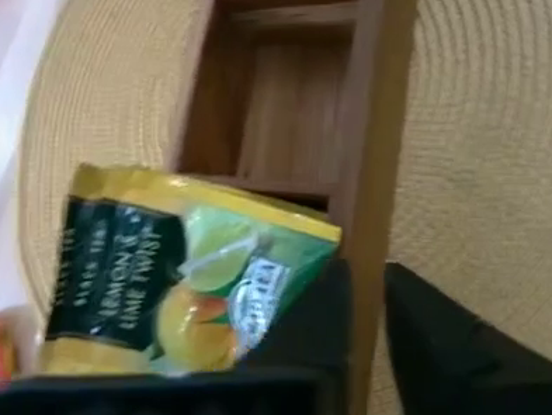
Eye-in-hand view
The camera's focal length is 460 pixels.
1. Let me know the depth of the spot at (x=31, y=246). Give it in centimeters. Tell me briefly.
The depth of the spot at (x=31, y=246) is 28.2 cm.
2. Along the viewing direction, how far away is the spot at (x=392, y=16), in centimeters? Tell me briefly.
In camera coordinates, the spot at (x=392, y=16) has a depth of 15.8 cm.
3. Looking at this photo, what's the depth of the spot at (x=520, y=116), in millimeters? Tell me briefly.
In camera coordinates, the spot at (x=520, y=116) has a depth of 167 mm.
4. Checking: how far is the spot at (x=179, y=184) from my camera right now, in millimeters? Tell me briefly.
The spot at (x=179, y=184) has a depth from the camera of 146 mm.
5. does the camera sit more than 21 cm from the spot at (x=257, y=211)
No
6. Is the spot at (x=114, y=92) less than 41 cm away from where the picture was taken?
Yes
